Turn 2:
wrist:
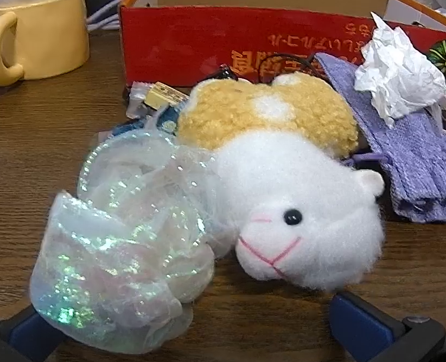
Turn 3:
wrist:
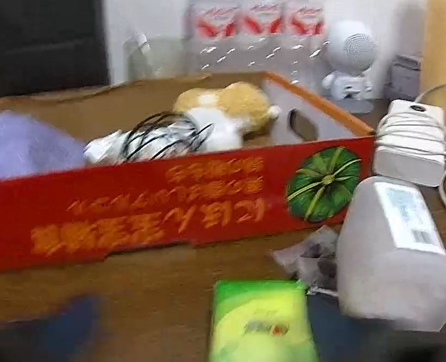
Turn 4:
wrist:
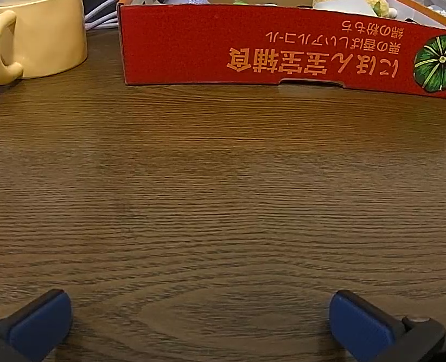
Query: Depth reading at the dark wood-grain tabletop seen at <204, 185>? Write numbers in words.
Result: Twenty-two centimetres
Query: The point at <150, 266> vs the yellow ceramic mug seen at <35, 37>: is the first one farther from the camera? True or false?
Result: False
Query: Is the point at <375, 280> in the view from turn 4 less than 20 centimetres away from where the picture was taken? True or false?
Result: True
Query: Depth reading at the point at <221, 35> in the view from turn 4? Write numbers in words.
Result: Thirty-one centimetres
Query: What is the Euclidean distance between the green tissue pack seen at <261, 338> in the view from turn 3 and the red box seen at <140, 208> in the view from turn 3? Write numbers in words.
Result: Twelve centimetres
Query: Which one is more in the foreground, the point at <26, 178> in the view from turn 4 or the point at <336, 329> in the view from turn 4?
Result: The point at <336, 329> in the view from turn 4
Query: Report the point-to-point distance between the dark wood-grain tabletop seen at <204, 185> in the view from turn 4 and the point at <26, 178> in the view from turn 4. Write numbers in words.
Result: Eleven centimetres
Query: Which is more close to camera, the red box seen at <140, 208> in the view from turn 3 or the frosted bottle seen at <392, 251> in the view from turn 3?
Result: The frosted bottle
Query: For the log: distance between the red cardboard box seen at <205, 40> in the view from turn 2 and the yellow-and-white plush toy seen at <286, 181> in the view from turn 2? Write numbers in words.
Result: Twenty centimetres
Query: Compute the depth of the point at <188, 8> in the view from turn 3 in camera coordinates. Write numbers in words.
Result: Fifty-one centimetres
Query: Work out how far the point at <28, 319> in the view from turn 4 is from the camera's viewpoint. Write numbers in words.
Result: Ten centimetres
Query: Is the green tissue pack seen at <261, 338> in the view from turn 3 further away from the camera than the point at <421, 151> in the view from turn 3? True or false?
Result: False
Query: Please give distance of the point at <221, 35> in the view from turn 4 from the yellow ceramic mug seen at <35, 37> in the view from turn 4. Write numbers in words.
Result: Seventeen centimetres
